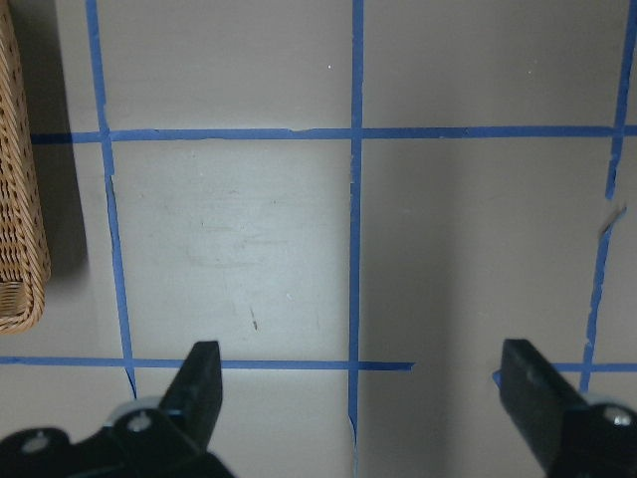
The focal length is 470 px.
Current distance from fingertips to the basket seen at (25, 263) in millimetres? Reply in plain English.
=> Approximately 372 millimeters.
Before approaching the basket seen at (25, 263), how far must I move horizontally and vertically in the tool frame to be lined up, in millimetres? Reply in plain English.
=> Go 282 millimeters to the left and 35 millimeters down.
